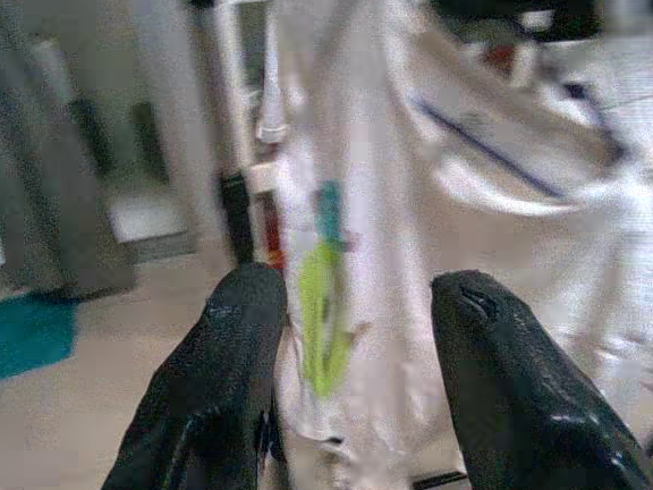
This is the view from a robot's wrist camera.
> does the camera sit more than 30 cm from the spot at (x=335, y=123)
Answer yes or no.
yes
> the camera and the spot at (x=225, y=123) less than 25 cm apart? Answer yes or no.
no
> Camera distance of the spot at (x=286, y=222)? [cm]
about 44.8 cm
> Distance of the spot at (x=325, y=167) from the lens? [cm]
about 41.0 cm
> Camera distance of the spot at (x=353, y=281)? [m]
about 0.431 m
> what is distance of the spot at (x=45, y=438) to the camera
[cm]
about 89.7 cm
